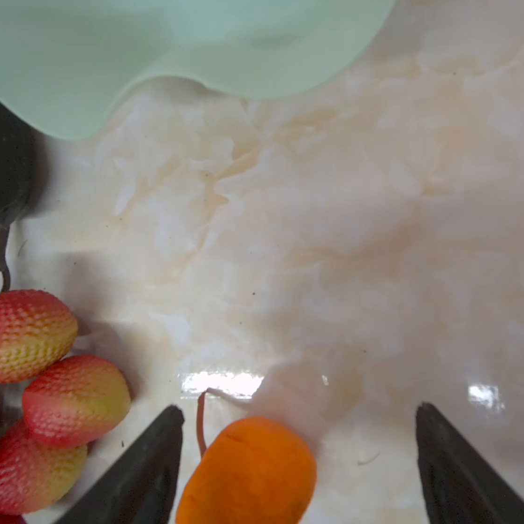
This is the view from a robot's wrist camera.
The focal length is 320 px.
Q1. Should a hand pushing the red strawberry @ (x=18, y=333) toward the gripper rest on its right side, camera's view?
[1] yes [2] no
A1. [2] no

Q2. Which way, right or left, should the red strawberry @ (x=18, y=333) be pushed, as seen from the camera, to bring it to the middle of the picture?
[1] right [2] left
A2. [1] right

